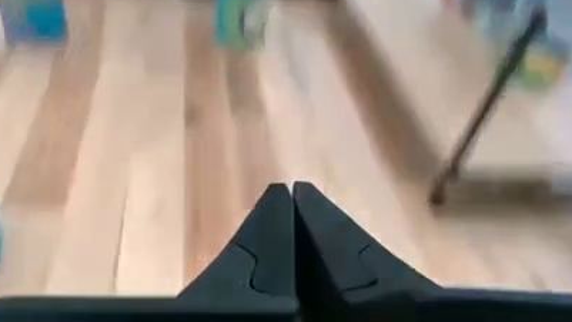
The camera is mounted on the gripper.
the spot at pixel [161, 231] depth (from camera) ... 33.4 cm
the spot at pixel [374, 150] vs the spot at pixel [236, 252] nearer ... the spot at pixel [236, 252]
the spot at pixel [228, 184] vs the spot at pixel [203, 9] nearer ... the spot at pixel [228, 184]
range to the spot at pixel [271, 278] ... 6.3 cm
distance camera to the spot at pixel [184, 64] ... 48.9 cm
